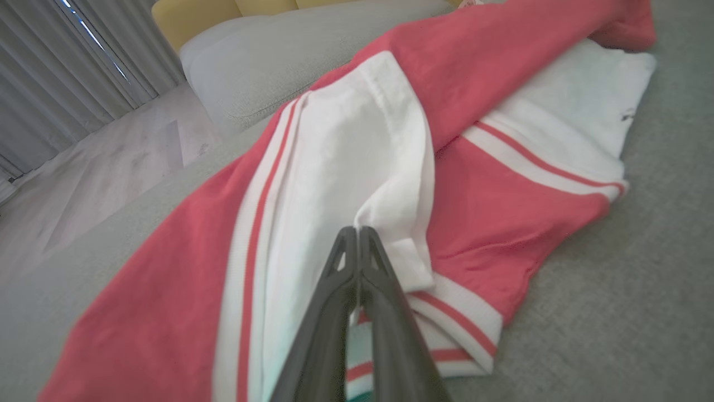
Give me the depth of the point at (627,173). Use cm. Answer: ~11.1 centimeters
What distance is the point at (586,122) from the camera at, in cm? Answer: ~12.6 centimeters
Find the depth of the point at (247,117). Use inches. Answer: ~18.2 inches
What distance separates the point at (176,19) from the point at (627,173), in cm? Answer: ~279.0 centimeters
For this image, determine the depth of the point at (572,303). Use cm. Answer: ~8.8 centimeters
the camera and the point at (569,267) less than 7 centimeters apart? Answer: no
